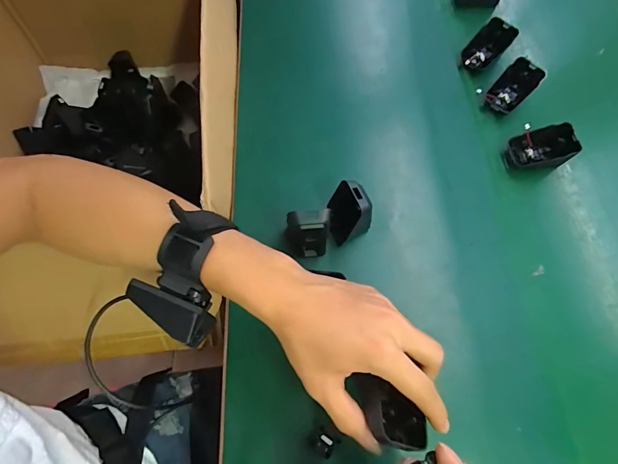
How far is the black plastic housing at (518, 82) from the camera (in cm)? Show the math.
Edge pixels: (533, 64), (493, 111)
True size ≈ 7.8 cm
Apparent size = √((533 − 493)² + (111 − 64)²) = 62 px
Focal length ≈ 370 px
Distance from the camera = focal length × true size / apparent size = 370 × 7.8 / 62 = 46.5 cm
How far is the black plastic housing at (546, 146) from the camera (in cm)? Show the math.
Edge pixels: (501, 157), (580, 142)
True size ≈ 9.5 cm
Apparent size = √((580 − 501)² + (157 − 142)²) = 80 px
Distance from the camera = focal length × true size / apparent size = 370 × 9.5 / 80 = 43.9 cm
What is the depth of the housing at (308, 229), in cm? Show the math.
Edge pixels: (308, 210), (308, 257)
True size ≈ 4.6 cm
Apparent size = 257 − 210 = 47 px
Distance from the camera = focal length × true size / apparent size = 370 × 4.6 / 47 = 36.2 cm
